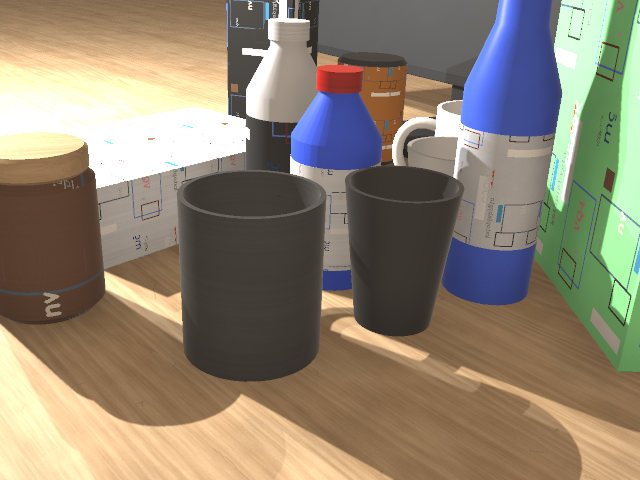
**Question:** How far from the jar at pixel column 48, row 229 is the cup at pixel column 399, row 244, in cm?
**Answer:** 19.8 centimeters

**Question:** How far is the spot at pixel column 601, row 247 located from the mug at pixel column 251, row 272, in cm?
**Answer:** 21.6 centimeters

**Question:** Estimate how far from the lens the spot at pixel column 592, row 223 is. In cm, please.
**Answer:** 43.4 centimeters

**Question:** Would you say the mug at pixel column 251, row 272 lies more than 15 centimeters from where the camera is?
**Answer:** yes

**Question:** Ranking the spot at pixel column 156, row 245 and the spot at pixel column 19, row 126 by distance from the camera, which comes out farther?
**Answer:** the spot at pixel column 19, row 126

